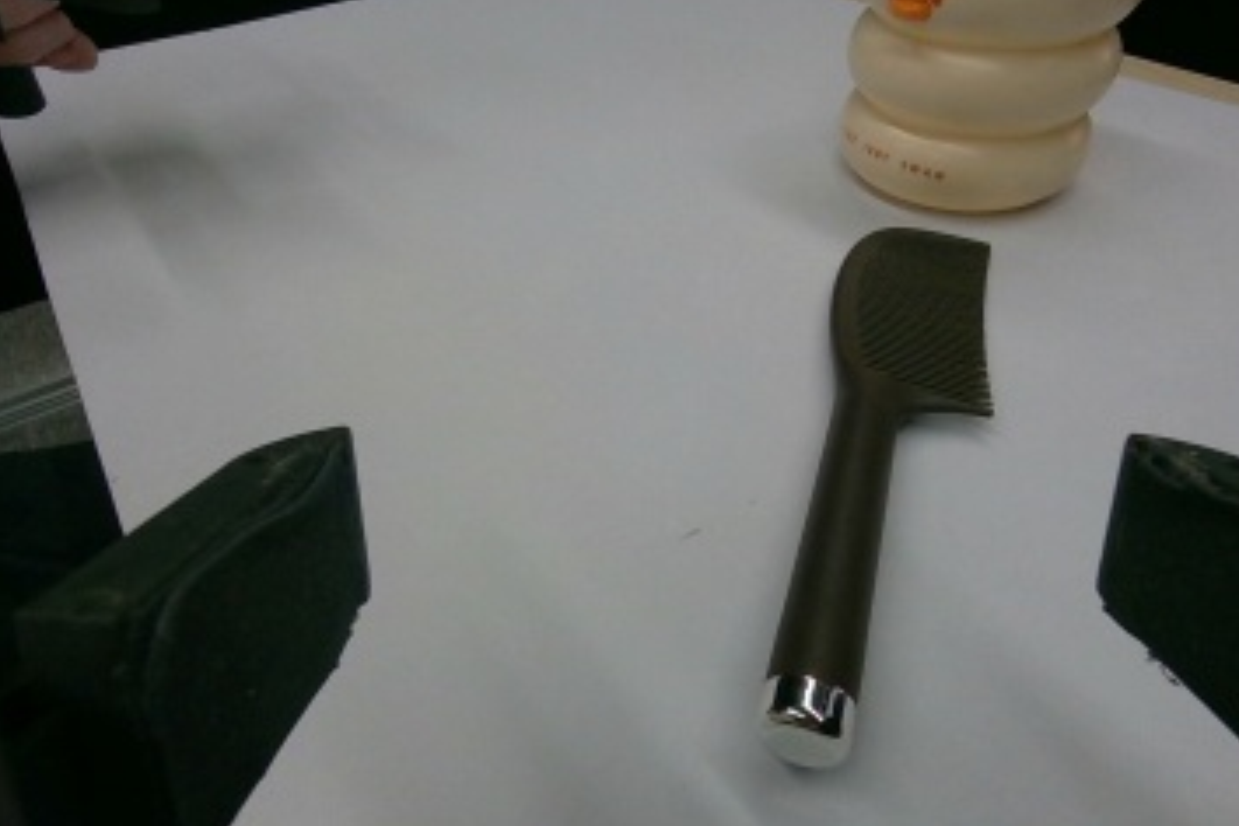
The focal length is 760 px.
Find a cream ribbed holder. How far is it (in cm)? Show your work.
Location: (985, 78)
Edge pixels: (848, 101), (1093, 101)
Size in the image = 1093 − 848 = 245 px
Actual size ≈ 9.1 cm
Distance = focal length × actual size ÷ size in the image = 760 × 9.1 ÷ 245 = 28.2 cm
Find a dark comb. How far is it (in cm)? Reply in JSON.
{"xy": [911, 278], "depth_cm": 26.7}
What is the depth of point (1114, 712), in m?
0.161
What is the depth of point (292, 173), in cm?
35.7
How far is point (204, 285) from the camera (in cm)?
29.1
